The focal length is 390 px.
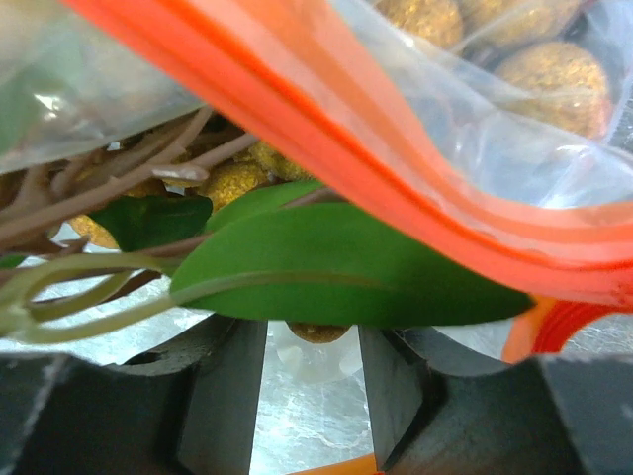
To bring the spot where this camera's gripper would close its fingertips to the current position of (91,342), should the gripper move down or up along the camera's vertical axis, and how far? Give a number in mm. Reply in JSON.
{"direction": "down", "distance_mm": 30}

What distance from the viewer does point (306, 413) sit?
6.77 inches

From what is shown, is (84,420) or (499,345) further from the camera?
(499,345)

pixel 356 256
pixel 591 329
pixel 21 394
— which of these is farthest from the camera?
pixel 591 329

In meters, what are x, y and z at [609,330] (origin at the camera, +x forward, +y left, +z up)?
(0.165, -0.126, -0.039)

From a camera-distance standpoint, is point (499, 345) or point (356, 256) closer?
point (356, 256)

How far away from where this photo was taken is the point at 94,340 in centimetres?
17.3

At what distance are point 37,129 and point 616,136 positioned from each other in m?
0.200

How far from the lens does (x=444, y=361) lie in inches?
2.80

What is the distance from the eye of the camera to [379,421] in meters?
0.096

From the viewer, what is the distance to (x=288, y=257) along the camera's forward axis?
0.080 metres

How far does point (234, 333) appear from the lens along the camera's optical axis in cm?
9.1

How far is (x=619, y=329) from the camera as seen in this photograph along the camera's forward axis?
0.539ft

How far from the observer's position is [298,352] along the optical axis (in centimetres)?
17.0

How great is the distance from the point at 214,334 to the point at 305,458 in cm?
11.6

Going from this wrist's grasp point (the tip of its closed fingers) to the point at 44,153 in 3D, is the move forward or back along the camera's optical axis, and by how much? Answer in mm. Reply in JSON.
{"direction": "back", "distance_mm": 66}

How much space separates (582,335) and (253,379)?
14.4cm

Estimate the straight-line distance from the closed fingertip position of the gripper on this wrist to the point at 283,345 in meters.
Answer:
0.038

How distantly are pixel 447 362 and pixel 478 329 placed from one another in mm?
108

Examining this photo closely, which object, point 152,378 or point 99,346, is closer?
point 152,378

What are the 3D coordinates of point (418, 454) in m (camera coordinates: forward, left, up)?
(0.068, -0.018, -0.038)

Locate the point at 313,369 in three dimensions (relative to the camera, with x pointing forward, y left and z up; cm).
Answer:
(17.0, 0.1, -5.8)

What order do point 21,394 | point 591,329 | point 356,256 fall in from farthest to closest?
point 591,329 > point 356,256 > point 21,394

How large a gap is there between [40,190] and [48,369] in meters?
0.068

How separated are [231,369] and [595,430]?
67mm

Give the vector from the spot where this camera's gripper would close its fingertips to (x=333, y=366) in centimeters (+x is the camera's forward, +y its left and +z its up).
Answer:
(2.0, -1.0, -3.9)

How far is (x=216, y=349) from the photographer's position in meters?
0.080
